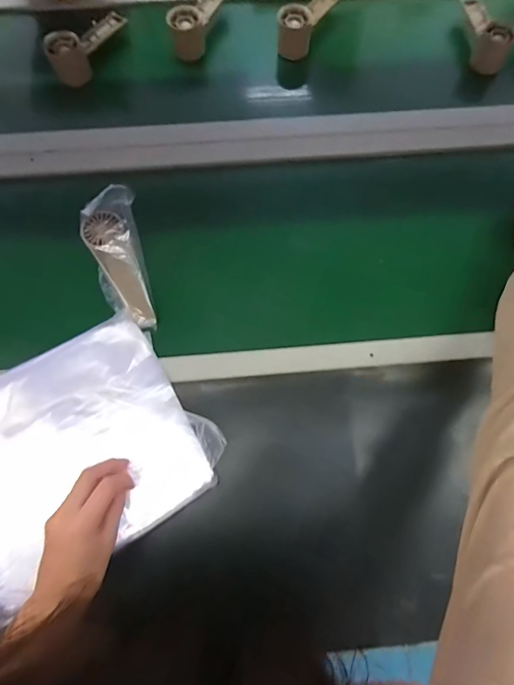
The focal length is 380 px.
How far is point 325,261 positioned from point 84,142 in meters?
0.43

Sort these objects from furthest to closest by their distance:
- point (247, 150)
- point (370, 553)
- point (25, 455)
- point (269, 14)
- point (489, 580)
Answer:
point (269, 14) → point (247, 150) → point (370, 553) → point (25, 455) → point (489, 580)

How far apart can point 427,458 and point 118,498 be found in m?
0.38

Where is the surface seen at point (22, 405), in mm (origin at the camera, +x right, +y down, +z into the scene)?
(-259, 70, 436)

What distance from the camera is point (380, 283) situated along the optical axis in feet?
1.72

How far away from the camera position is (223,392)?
48.7cm

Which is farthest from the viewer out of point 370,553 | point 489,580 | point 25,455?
point 370,553

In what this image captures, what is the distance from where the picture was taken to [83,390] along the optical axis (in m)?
0.45

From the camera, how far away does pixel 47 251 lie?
582 mm

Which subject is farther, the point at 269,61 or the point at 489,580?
the point at 269,61

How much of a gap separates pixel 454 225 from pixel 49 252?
582mm

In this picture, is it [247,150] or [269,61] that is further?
[269,61]

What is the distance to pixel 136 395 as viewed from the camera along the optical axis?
0.46m

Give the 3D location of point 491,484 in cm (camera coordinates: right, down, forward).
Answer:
(18.3, 11.0, 29.3)

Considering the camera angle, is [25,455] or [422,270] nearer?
[25,455]

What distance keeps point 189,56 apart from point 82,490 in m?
0.71

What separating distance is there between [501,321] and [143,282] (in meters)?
0.45

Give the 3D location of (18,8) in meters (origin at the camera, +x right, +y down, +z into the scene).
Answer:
(-0.486, -0.684, 0.791)

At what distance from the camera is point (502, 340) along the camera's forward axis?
1.448 ft

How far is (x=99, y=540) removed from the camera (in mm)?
371

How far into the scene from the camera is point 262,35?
0.74 metres

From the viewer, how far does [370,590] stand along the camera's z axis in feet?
1.54

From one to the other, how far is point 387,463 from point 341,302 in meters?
0.22
